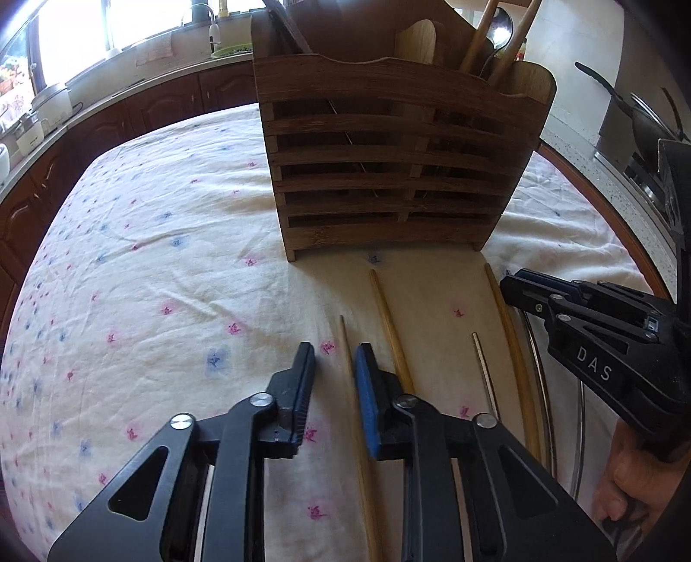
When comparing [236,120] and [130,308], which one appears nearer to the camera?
[130,308]

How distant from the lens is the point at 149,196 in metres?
0.206

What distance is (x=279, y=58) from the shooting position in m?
0.070

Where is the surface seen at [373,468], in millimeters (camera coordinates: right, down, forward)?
(18, 80, 95)

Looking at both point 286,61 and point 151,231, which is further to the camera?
point 151,231

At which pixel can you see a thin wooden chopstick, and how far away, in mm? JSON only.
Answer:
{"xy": [347, 350], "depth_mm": 128}

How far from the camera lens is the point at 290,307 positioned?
142 millimetres

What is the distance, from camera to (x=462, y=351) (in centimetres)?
12.8

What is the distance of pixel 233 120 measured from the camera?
0.997 feet

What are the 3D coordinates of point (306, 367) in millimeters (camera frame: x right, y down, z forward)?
(-10, 33, 102)

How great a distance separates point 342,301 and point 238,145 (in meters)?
0.229

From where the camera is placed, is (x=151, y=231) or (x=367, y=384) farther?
(x=151, y=231)

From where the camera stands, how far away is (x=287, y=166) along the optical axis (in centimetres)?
11.3

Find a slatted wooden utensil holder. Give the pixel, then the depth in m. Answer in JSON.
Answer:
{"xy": [388, 164], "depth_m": 0.116}

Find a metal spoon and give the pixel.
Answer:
(501, 30)

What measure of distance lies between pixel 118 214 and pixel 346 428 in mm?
268

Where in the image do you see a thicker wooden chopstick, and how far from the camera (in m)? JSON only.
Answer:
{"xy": [388, 320], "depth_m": 0.137}

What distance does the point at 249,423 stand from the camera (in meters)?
0.067

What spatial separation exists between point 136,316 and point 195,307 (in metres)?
0.044

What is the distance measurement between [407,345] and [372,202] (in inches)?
2.98

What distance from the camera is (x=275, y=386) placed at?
0.291 ft

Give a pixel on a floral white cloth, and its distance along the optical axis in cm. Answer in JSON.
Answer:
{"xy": [151, 259], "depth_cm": 15.9}
